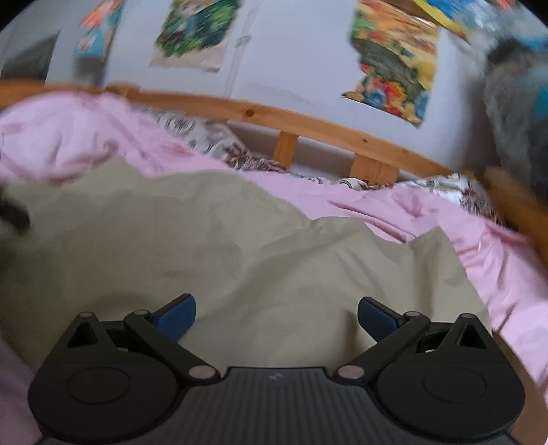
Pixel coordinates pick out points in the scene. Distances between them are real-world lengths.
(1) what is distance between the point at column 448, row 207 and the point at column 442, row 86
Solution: approximately 43.4 cm
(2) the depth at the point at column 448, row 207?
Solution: approximately 37.4 cm
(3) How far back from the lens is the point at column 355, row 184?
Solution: approximately 53.9 cm
